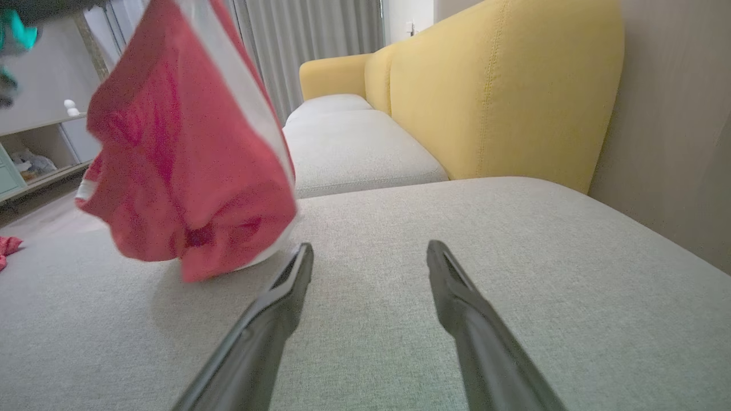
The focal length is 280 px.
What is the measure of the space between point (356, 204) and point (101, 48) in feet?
12.74

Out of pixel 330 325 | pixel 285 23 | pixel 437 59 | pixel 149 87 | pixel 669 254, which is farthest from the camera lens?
pixel 285 23

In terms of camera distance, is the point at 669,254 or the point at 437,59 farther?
the point at 437,59

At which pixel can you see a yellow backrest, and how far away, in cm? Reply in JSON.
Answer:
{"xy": [514, 85], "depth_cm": 52.9}

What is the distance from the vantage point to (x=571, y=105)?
551 mm

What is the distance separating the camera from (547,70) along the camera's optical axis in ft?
1.70

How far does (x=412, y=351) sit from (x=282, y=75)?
370.8cm

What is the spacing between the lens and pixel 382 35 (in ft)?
10.39

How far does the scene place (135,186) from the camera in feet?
0.68

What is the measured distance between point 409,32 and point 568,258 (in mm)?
2360

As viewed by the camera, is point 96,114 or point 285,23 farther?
point 285,23

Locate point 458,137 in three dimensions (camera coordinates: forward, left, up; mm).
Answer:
(656, -215, 213)

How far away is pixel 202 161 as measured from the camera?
0.20 meters

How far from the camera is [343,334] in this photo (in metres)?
0.22

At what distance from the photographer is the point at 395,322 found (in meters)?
0.23

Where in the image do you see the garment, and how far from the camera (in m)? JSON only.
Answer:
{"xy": [188, 170], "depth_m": 0.202}

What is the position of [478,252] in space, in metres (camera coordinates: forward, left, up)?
(0.293, -0.117, -0.025)

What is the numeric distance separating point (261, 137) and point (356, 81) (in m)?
2.69

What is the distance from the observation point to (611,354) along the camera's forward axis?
0.621 feet
